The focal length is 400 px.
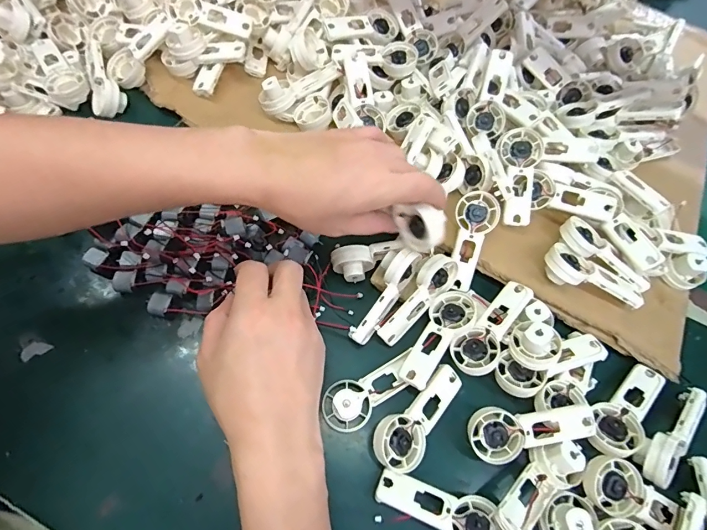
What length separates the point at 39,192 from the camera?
23.6cm

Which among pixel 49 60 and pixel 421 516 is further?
pixel 49 60

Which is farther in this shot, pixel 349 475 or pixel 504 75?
pixel 504 75

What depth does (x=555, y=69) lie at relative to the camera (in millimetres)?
453

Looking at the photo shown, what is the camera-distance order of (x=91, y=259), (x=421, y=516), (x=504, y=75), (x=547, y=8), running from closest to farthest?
(x=421, y=516) → (x=91, y=259) → (x=504, y=75) → (x=547, y=8)

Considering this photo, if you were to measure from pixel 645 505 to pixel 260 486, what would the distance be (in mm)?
281

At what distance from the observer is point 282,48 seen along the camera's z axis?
46.2 cm

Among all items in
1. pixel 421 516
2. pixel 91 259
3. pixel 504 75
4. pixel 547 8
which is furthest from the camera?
pixel 547 8

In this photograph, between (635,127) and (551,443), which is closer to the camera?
(551,443)

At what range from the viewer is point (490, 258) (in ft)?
1.258

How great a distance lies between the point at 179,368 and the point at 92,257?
13.2cm

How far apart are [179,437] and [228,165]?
0.702 feet

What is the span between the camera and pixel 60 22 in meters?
0.464

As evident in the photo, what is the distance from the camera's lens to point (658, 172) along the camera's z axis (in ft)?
1.509

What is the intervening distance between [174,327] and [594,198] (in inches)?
15.82

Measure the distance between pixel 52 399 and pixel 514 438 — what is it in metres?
0.367

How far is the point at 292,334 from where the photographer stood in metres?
0.258

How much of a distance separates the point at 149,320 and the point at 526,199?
0.362 m

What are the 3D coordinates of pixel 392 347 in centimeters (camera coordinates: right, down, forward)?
(3.5, 7.3, 35.7)

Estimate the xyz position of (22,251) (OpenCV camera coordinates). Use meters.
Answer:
(-0.304, -0.012, 0.371)

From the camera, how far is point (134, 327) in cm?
35.3

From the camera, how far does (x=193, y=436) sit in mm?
315

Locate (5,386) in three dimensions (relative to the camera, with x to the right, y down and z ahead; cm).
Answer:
(-27.7, 9.7, 32.2)
